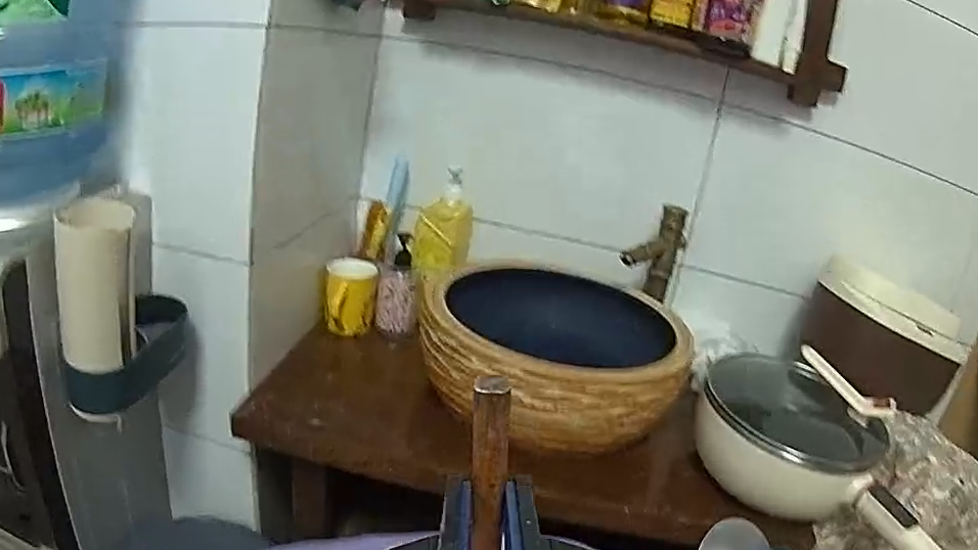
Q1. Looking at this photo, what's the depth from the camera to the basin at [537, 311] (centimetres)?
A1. About 101.9 cm from the camera.

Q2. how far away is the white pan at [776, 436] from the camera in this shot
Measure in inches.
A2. Depth: 27.6 in.

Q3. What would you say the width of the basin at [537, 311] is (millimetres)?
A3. My estimate is 344 mm.

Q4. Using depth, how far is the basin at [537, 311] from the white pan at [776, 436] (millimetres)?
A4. About 447 mm, straight-line.

